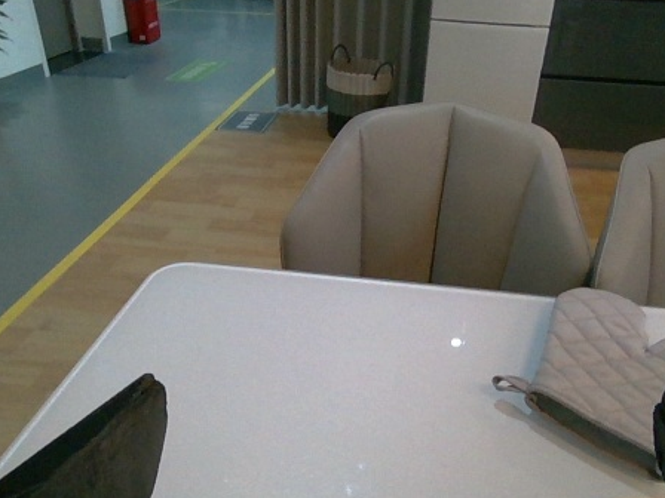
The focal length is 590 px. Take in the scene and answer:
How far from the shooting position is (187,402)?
58.9 centimetres

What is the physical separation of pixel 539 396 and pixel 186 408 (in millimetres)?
342

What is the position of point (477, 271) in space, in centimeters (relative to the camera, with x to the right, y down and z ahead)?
(22.1, 3.6, 89.8)

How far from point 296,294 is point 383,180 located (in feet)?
0.751

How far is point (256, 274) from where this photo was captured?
32.70 inches

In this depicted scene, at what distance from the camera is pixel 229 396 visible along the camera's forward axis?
1.954 feet

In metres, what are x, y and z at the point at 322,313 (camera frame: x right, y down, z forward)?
(-0.011, 0.081, 0.739)

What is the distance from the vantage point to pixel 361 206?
0.903m

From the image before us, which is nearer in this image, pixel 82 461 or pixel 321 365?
pixel 82 461

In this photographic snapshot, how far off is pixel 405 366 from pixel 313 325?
132mm

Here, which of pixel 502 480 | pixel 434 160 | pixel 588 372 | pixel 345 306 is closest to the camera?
pixel 502 480

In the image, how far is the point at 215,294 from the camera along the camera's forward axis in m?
0.775

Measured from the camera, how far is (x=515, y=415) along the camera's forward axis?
0.565 meters

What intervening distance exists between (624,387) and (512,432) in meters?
0.116

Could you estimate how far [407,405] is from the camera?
1.906ft

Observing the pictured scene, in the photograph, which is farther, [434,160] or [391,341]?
[434,160]

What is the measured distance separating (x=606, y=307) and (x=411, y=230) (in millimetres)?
313

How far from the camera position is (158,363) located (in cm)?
64.2

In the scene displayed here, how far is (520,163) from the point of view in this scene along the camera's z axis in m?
0.843

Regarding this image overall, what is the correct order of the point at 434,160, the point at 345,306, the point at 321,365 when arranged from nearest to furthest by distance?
the point at 321,365 → the point at 345,306 → the point at 434,160

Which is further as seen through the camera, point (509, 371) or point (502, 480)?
point (509, 371)

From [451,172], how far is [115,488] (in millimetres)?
835

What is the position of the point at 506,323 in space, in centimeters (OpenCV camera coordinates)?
(21.3, 9.2, 71.4)
